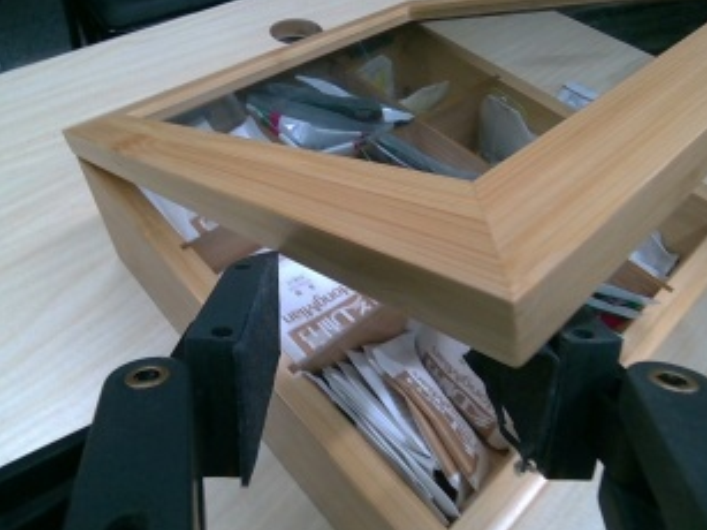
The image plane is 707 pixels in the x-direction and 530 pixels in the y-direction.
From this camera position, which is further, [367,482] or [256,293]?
[367,482]

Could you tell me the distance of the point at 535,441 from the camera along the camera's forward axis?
0.252 ft

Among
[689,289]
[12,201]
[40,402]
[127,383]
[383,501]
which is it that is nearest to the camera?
[127,383]

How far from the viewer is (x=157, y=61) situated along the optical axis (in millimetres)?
413

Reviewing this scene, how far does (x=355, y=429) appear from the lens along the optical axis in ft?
0.511

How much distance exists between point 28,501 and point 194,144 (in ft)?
0.395

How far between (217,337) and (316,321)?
134 mm

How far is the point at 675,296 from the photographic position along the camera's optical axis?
0.204 meters

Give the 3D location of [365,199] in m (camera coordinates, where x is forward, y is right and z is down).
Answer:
(0.092, 0.002, -0.012)

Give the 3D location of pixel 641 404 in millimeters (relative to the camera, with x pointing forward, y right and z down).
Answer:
(62, 35, 17)

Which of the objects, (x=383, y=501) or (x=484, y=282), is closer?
(x=484, y=282)

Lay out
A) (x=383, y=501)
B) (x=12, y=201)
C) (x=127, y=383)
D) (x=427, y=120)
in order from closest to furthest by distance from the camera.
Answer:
(x=127, y=383)
(x=383, y=501)
(x=427, y=120)
(x=12, y=201)

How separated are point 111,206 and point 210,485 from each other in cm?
13.1

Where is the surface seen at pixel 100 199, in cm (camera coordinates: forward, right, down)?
(23.6, -12.1, -3.1)

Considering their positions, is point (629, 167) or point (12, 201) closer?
point (629, 167)

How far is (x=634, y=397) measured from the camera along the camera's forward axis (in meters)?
0.064

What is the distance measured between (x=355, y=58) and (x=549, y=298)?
0.266 metres

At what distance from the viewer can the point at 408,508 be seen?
0.144 metres

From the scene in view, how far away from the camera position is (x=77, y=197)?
0.309m

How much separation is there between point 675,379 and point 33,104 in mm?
430

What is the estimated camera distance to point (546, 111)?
27.5cm

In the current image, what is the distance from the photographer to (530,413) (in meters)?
0.078
